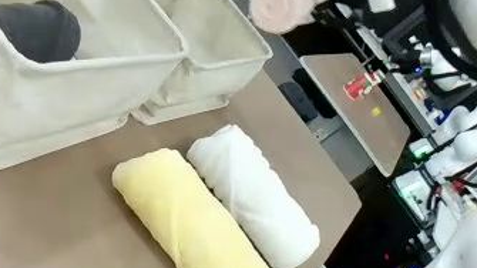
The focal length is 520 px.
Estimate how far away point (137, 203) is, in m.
0.532
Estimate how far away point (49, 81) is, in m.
0.380
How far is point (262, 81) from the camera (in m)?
1.124
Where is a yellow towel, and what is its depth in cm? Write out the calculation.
Pixel: (192, 227)
Endpoints: (171, 258), (229, 214)
Size in pixels = sqrt((229 - 171)^2 + (258 - 214)^2) = 73 px
True size: about 7.8 cm
Depth = focal length * true size / size in pixels = 520 * 7.8 / 73 = 55.6 cm
